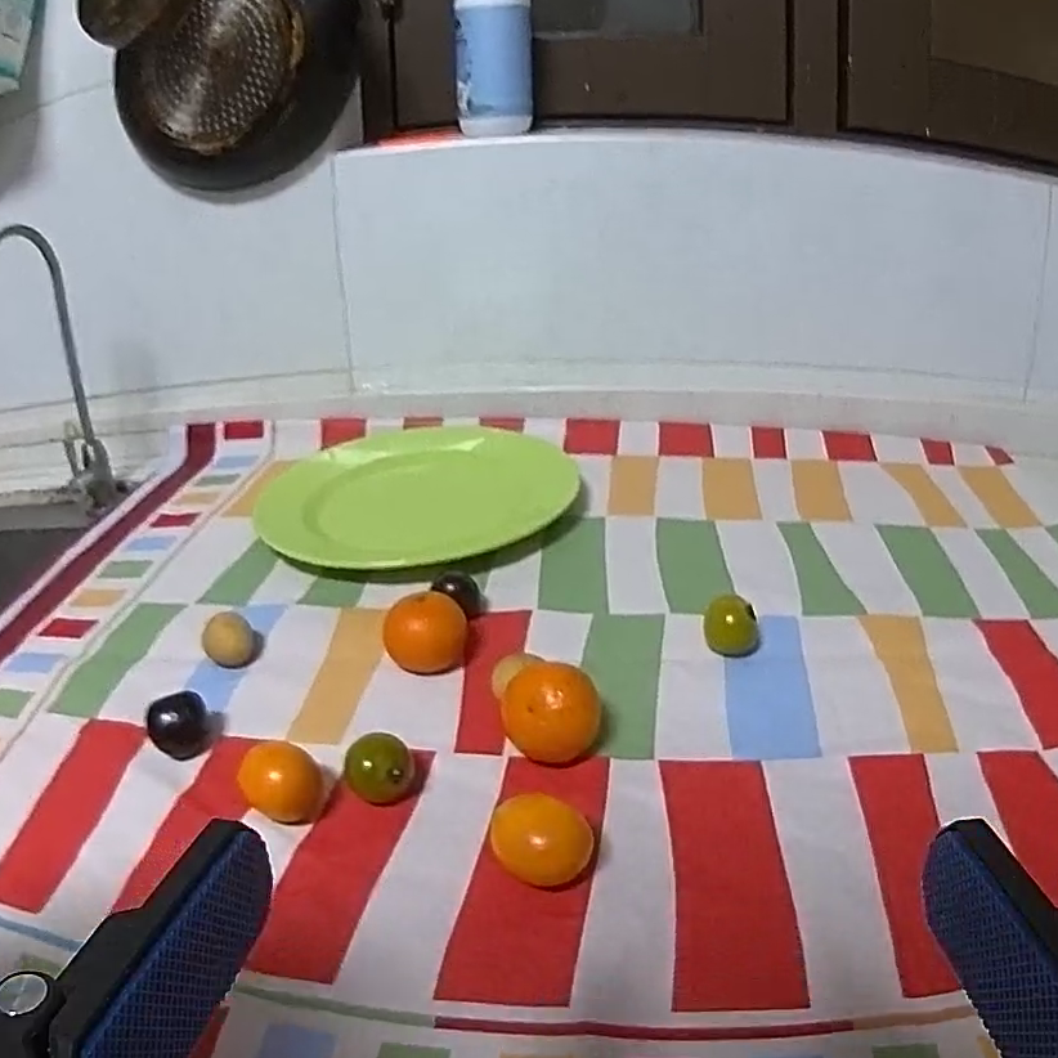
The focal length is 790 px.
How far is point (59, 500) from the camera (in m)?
0.609
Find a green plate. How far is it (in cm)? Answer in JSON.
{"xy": [460, 491], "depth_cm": 53.5}
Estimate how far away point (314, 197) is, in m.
0.550
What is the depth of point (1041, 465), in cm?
59.6
